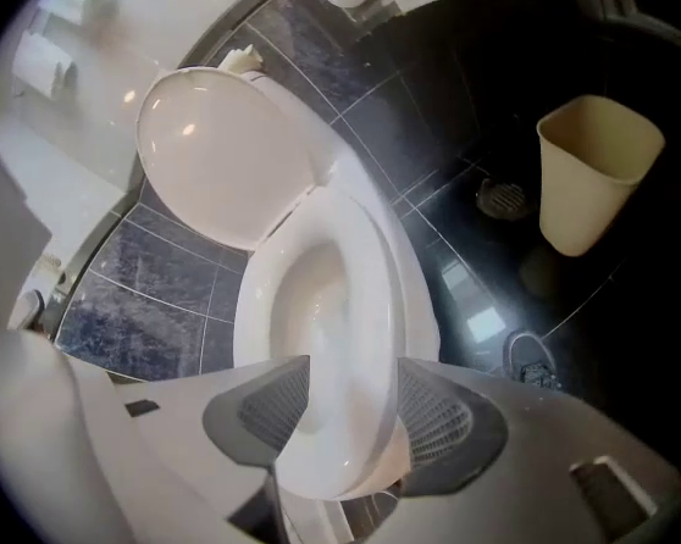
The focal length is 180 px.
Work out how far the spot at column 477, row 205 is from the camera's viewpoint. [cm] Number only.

50.4

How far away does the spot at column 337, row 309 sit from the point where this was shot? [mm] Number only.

444

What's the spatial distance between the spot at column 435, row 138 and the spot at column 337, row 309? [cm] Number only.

71.5

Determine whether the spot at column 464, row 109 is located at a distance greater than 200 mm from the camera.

Yep

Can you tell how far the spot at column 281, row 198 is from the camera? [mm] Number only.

381

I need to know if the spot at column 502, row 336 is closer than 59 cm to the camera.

Yep

